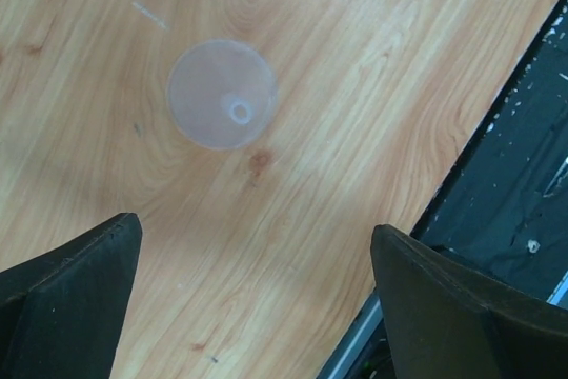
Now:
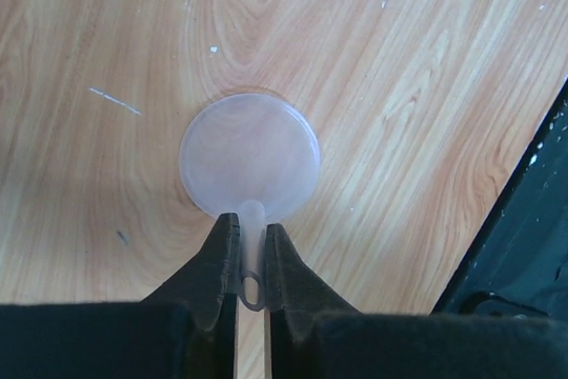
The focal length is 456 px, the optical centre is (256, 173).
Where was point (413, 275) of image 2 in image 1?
[379, 216]
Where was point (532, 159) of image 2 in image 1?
[489, 127]
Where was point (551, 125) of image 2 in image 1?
[506, 99]
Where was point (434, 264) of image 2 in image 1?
[399, 210]
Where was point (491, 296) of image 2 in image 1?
[451, 251]
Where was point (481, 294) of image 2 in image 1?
[441, 247]
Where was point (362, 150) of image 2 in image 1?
[340, 90]
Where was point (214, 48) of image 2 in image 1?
out of view
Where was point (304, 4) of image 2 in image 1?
out of view
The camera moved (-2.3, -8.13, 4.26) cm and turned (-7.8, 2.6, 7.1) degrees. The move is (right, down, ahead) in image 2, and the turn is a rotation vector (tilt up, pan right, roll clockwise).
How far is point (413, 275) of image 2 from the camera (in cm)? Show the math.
Same point in image 1: (379, 216)
Lens distortion: small
Without the rotation = (379, 216) rotated by (7.8, -2.6, -7.1) degrees = (357, 140)
Parallax in y = 140 - 275 = -135 px
Pixels from centre = 140 - 173 = -33 px
Depth = (focal length * move down - pixels from centre * move ahead) / parallax = (456 * (-8.13) - (-33) * 4.26) / (-135) = (-3707.28 - (-140.58)) / (-135) = -3566.7 / (-135) = 26.4 cm
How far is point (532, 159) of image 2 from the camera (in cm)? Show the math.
Same point in image 1: (489, 127)
Lens distortion: small
Without the rotation = (489, 127) rotated by (7.8, -2.6, -7.1) degrees = (458, 37)
Parallax in y = 37 - 159 = -122 px
Pixels from centre = 37 - 173 = -136 px
Depth = (focal length * move down - pixels from centre * move ahead) / parallax = (456 * (-8.13) - (-136) * 4.26) / (-122) = (-3707.28 - (-579.36)) / (-122) = -3127.92 / (-122) = 25.6 cm
